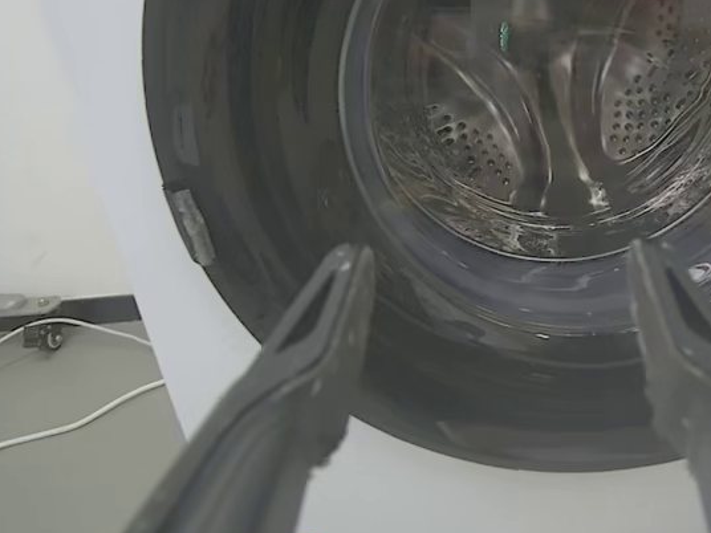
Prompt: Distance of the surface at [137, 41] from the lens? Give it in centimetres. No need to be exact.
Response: 38 centimetres

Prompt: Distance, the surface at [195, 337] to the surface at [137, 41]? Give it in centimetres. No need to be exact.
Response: 20 centimetres

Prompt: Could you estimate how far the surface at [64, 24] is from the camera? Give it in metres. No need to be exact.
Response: 0.38 metres

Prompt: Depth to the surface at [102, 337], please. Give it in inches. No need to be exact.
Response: 48 inches

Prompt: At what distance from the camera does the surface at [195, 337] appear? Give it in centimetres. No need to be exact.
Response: 48 centimetres

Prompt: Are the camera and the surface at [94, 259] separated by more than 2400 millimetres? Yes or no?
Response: No

